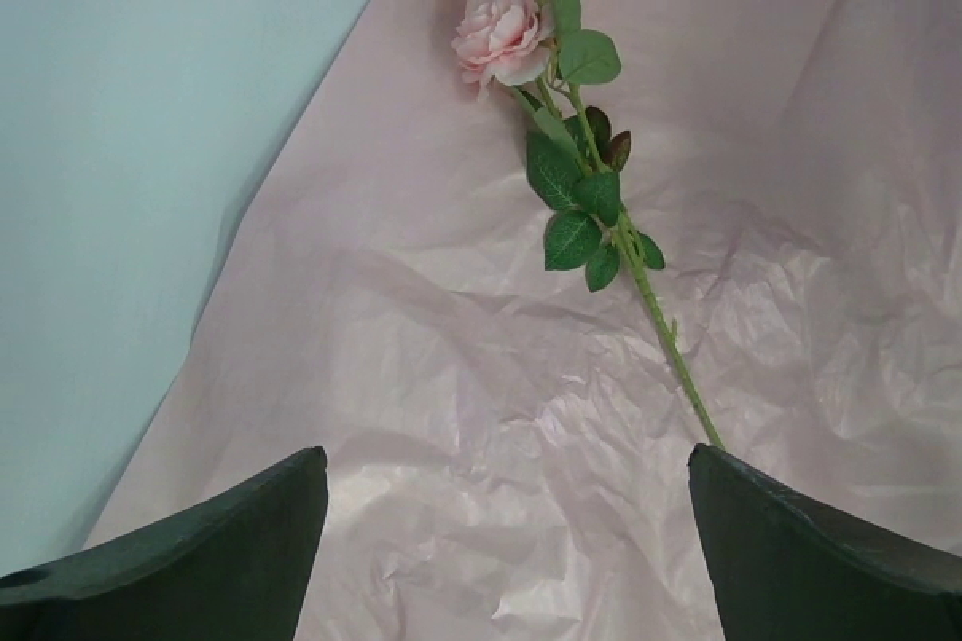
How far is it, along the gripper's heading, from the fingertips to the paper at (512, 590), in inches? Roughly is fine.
About 2 inches, forward only.
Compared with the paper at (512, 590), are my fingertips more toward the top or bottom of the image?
The fingertips are closer to the top edge than the paper at (512, 590).
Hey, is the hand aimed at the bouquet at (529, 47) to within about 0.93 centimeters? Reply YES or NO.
NO
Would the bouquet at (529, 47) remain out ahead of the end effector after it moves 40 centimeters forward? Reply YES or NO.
NO
